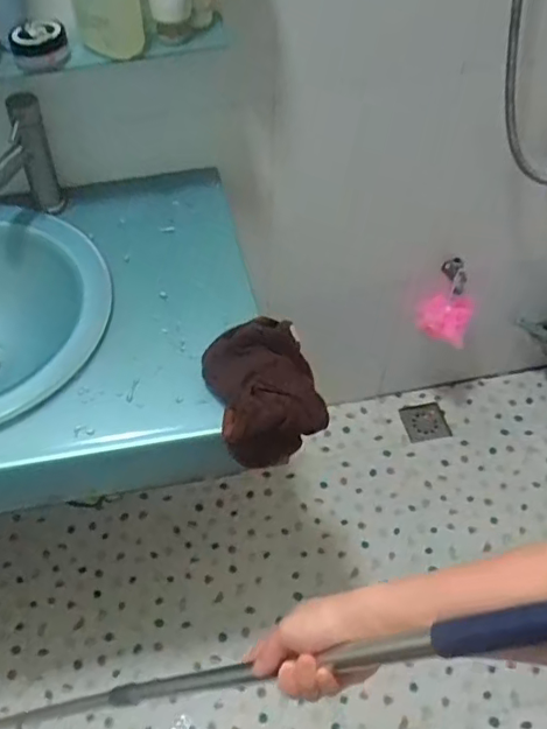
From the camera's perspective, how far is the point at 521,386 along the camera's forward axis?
1.790 m

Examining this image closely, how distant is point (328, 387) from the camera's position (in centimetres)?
173.6

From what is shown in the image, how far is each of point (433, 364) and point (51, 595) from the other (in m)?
1.080

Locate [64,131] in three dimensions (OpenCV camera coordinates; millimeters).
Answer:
(-352, -393, 1075)

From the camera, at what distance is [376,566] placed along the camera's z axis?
4.797 ft

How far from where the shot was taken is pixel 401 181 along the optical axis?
4.463ft

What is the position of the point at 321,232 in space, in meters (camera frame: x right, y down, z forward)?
(0.100, -0.282, 1.423)

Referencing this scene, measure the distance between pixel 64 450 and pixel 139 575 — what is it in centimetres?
72.4

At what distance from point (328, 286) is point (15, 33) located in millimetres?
926

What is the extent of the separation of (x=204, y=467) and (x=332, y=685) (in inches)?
13.47

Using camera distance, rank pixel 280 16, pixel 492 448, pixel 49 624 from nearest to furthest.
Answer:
pixel 280 16
pixel 49 624
pixel 492 448

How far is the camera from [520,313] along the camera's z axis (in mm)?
1613

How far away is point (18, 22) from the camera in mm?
750

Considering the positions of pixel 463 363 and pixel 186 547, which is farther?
pixel 463 363

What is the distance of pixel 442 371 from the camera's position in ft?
5.738

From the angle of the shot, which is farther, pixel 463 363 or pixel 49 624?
pixel 463 363

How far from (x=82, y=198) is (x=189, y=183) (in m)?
0.167

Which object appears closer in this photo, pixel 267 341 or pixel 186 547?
pixel 267 341

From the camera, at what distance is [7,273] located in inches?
37.32

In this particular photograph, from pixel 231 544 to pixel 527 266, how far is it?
90.5 centimetres

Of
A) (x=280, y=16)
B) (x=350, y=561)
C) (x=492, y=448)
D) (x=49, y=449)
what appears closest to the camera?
(x=49, y=449)

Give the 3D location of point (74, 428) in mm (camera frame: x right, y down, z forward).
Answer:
(-238, 77, 755)

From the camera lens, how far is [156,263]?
0.916 metres
